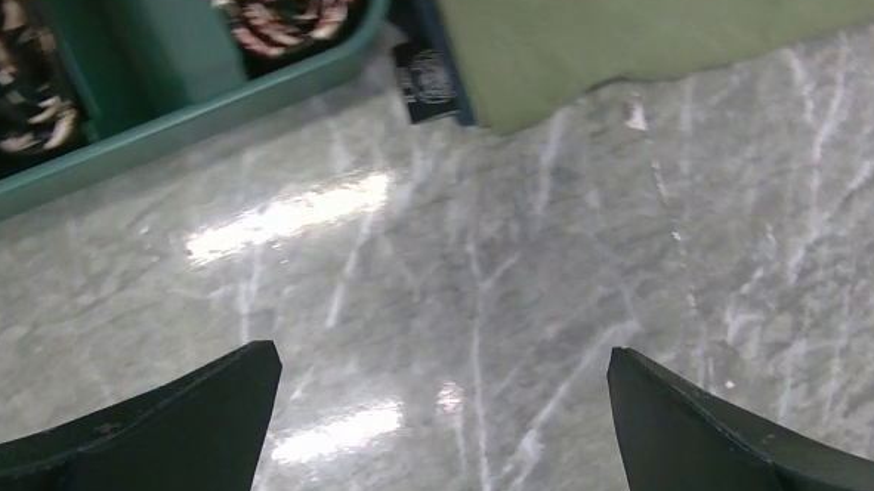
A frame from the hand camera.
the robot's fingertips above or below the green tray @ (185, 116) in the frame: Below.
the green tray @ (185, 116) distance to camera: 20.9 cm.
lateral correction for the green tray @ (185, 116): Left.
